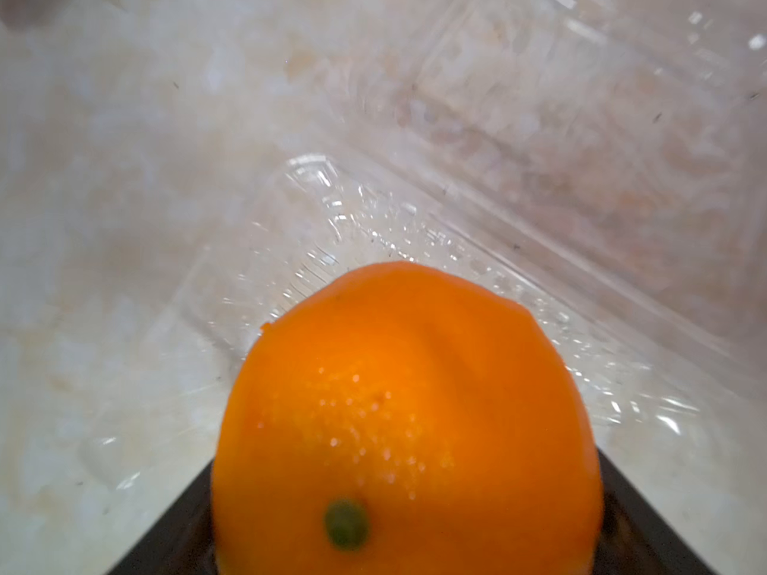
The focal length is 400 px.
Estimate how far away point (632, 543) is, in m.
0.07
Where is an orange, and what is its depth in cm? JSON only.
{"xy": [405, 463], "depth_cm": 6.3}
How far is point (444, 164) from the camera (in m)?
0.21
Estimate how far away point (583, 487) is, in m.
0.07
